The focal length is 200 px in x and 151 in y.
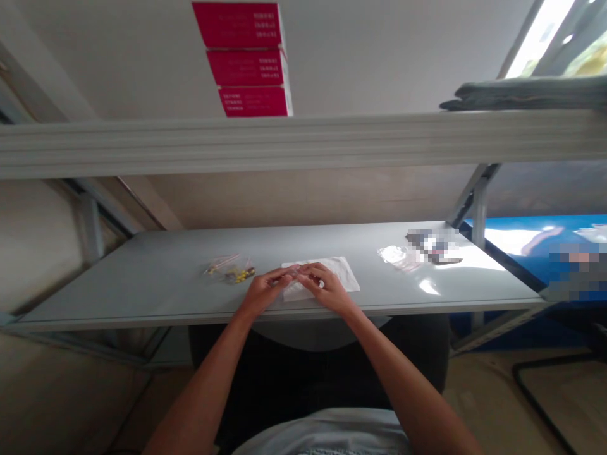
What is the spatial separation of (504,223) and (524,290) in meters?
0.438

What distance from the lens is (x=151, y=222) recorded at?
863 mm

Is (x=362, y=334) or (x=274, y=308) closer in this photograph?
(x=362, y=334)

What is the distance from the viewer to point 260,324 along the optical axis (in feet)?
1.799

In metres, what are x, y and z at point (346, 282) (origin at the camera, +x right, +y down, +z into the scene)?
(0.103, 0.175, 0.471)

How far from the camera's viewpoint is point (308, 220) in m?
1.029

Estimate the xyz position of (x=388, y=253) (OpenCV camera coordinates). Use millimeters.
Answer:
(243, 98, 552)

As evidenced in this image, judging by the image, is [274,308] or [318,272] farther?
[274,308]

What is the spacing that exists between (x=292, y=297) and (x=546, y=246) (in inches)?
28.90

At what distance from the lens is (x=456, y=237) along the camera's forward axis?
590mm

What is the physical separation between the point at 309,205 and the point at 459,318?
32.23 inches

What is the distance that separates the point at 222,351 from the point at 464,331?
2.503ft

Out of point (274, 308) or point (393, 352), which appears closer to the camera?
point (393, 352)

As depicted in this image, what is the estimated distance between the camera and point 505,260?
49.2 cm

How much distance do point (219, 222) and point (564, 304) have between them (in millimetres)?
1173

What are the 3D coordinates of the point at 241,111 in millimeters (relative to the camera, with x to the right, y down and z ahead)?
(-104, -262, 357)

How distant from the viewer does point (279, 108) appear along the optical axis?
1.141 feet

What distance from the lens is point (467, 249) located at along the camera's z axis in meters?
0.543

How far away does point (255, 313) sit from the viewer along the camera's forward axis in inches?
15.12

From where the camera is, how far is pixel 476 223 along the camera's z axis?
567mm

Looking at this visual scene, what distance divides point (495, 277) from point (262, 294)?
0.542 metres
